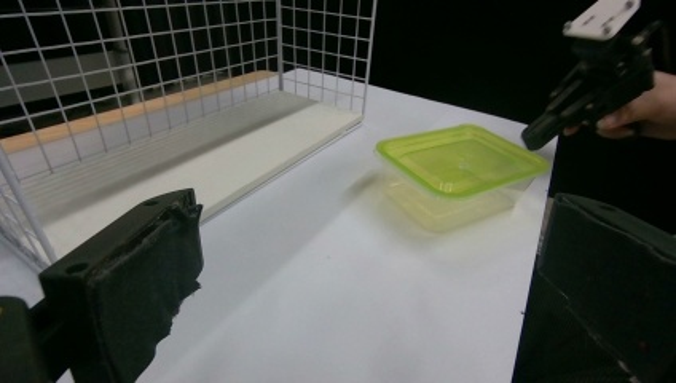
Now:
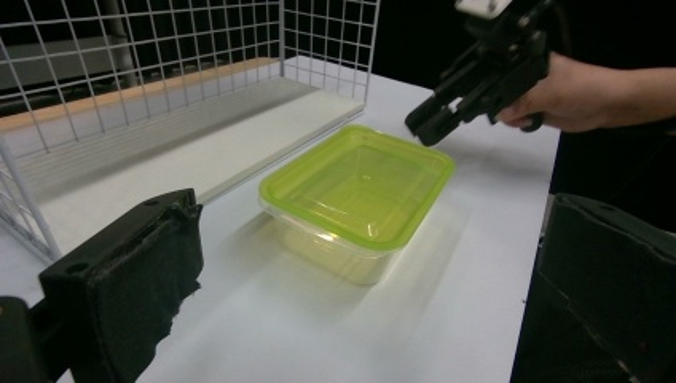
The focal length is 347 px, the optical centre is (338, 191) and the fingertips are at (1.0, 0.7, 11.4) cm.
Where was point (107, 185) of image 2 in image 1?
[110, 205]
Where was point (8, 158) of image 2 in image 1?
[13, 180]
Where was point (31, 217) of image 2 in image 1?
[35, 240]
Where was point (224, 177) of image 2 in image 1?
[225, 193]
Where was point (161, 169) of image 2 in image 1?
[163, 187]
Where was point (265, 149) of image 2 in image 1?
[265, 163]
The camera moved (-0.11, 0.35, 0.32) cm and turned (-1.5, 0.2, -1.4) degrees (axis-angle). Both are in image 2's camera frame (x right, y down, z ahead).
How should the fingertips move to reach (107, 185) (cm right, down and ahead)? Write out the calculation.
In image 1: (110, 205)
Lens distortion: small
Corrected for the turn = (110, 205) rotated by (1.5, -0.2, 1.4) degrees = (108, 190)
Disparity in y = 190 − 185 = 5 px, too small to triangulate
Estimated depth ≈ 28.3 cm
Right of the camera ≈ -19.0 cm
Down from the camera ≈ -0.5 cm
Offset = (right, down, depth) − fingertips = (-19.0, -0.5, 28.3) − (1.0, 0.7, 11.4) = (-20.0, -1.2, 16.9) cm
Between the fingers? no
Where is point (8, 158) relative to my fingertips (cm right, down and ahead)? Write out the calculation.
In image 1: (13, 180)
Lens distortion: small
Corrected for the turn = (13, 180) rotated by (1.5, -0.2, 1.4) degrees = (11, 163)
Disparity in y = 163 − 158 = 5 px, too small to triangulate
Estimated depth ≈ 16.9 cm
Right of the camera = (x − centre x) × depth ÷ focal length = (8 − 338) × 16.9 ÷ 347 = -16.1 cm
Down from the camera = (y − centre y) × depth ÷ focal length = (158 − 191) × 16.9 ÷ 347 = -1.6 cm
Offset = (right, down, depth) − fingertips = (-16.1, -1.6, 16.9) − (1.0, 0.7, 11.4) = (-17.1, -2.3, 5.5) cm
Between the fingers? no
